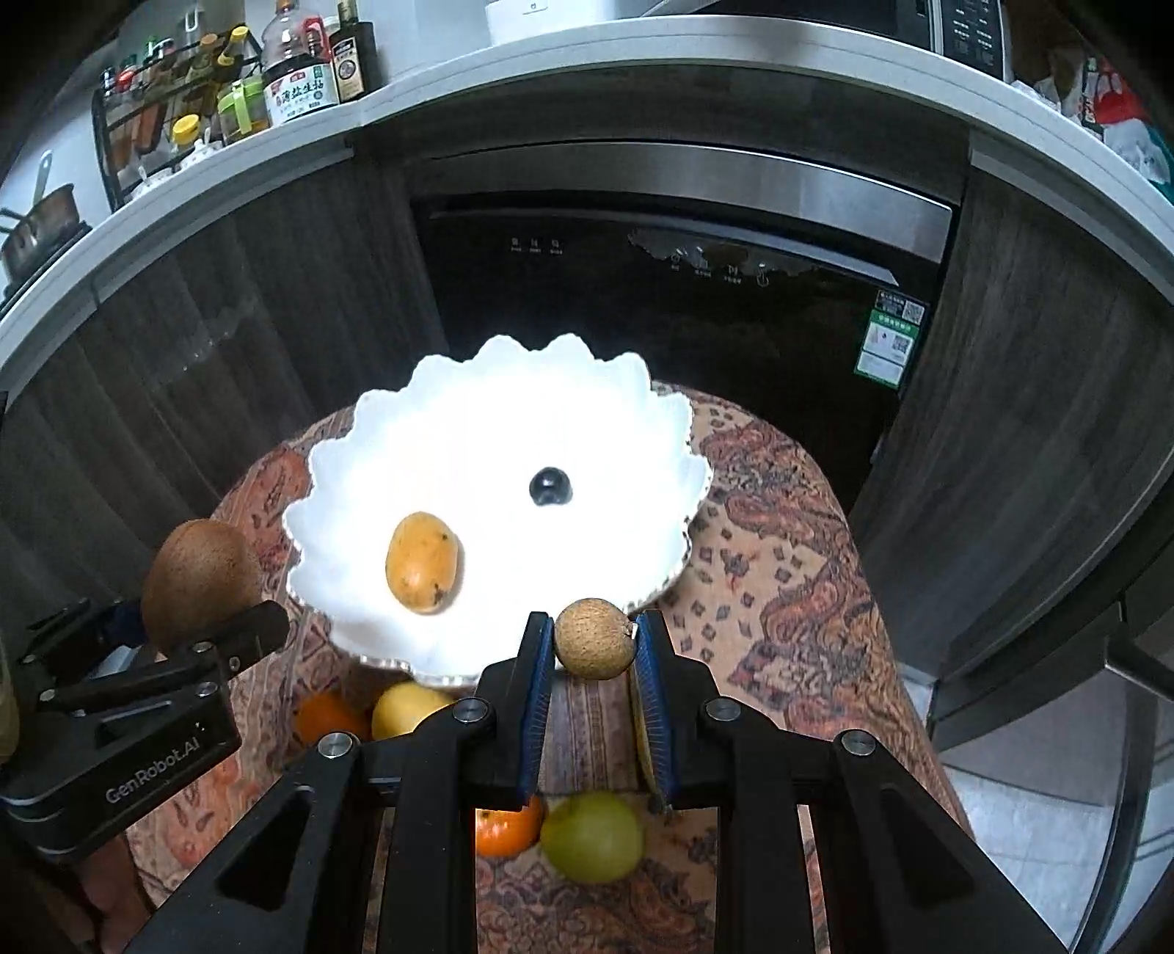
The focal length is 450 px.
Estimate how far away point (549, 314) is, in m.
0.499
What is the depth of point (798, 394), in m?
0.402
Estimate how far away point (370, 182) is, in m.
0.432
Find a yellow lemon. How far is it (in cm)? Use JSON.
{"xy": [404, 709], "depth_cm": 19.7}
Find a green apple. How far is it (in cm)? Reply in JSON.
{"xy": [595, 837], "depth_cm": 16.1}
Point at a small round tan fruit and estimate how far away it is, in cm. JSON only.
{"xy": [593, 637], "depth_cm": 11.4}
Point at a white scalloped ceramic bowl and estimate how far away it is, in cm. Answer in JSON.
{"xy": [367, 434], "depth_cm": 33.4}
